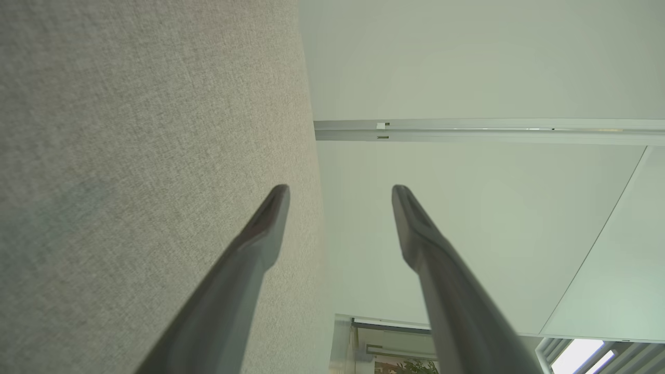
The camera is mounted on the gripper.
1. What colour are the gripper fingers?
They're grey.
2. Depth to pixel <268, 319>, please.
~256 millimeters
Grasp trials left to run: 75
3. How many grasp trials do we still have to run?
75 grasp trials
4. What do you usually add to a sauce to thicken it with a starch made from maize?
Cornflour (cornstarch) slurry
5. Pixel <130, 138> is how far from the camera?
~119 millimeters
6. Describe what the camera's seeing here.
Two gripper fingers in front of a grey textured surface and pale smooth panels, tilted sideways, with bright ceiling lights and a bit of greenery near the bottom right.
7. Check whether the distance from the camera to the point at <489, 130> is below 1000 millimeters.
yep
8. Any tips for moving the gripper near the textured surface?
Approach slowly and keep the fingertips from scraping or snagging on it.
